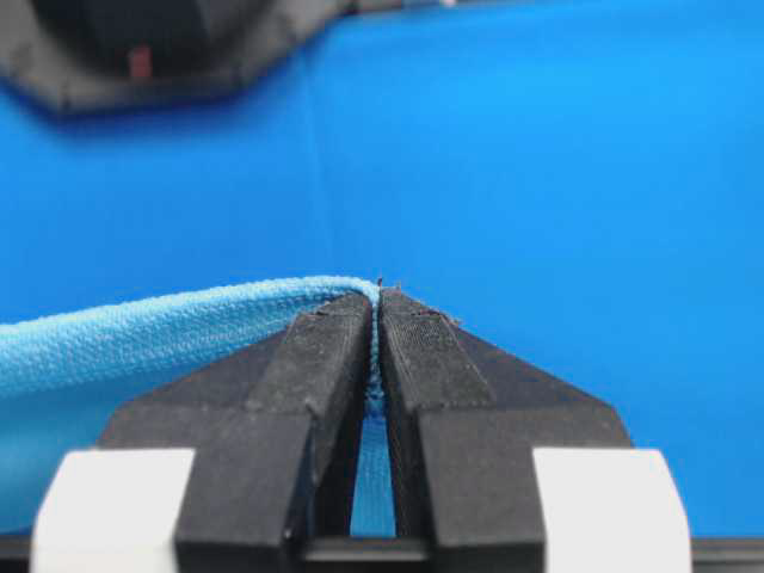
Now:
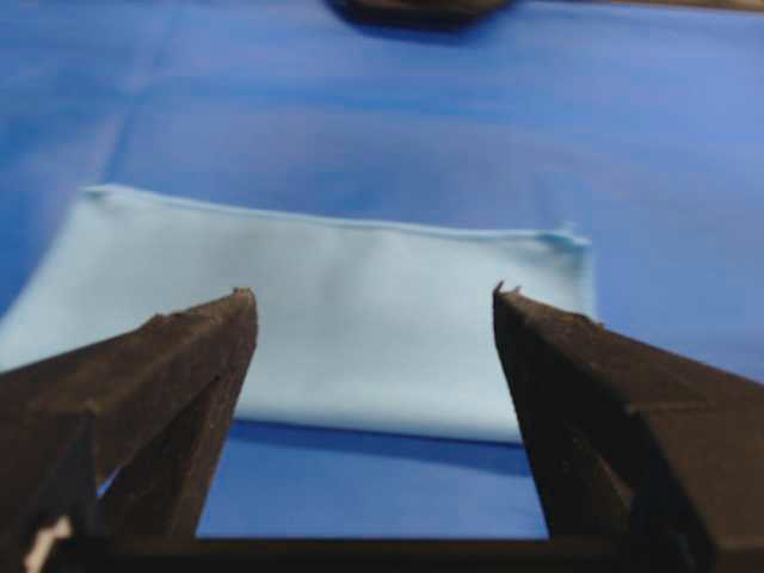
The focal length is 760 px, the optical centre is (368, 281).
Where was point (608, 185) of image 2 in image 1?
hidden
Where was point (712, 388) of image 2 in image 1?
on the gripper
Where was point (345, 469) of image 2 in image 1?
out of view
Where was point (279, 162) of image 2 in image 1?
out of view
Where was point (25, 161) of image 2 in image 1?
out of view
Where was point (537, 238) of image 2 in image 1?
out of view
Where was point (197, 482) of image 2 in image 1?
on the gripper
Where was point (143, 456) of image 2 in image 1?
on the gripper
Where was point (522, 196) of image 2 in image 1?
hidden
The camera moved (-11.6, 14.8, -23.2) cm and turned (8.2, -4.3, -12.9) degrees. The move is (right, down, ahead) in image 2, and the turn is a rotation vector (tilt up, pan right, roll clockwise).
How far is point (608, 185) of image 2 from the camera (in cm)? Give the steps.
Match in image 1: hidden, so can't triangulate
Depth ≈ 50.3 cm
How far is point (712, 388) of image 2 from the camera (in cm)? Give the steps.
Match in image 1: it moves with the camera, so can't triangulate
Depth ≈ 10.1 cm
